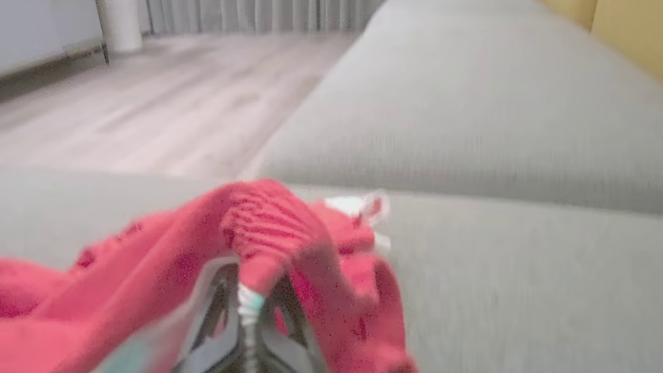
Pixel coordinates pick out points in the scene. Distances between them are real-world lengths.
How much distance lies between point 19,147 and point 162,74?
114.8 cm

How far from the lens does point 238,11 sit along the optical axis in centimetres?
378.0

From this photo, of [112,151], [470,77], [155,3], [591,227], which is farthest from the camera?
[155,3]

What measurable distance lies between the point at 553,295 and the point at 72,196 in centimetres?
36.3

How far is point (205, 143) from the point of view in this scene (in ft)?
5.201

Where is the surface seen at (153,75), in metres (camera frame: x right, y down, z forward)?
(-0.990, -0.621, 2.566)

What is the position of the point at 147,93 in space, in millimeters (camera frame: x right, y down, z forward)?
(-888, -453, 2217)

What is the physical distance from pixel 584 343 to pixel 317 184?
1.200 feet

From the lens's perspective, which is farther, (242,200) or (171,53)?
(171,53)

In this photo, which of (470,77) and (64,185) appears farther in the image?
(470,77)

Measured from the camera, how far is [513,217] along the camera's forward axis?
1.169 ft

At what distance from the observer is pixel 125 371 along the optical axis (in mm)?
117

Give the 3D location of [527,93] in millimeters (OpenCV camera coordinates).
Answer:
(248, -117, 678)

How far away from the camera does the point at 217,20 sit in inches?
150.76

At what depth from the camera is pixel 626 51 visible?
43.96 inches

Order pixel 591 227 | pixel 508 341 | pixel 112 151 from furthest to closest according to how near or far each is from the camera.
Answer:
pixel 112 151, pixel 591 227, pixel 508 341

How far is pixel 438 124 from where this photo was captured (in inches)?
23.80

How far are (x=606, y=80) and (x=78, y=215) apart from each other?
28.77 inches

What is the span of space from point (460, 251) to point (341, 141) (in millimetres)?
308

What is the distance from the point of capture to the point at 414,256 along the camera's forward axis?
29.8 centimetres

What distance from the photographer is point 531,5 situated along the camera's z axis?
161.4 cm

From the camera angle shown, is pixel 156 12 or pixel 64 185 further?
pixel 156 12

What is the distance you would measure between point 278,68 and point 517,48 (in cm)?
181.8
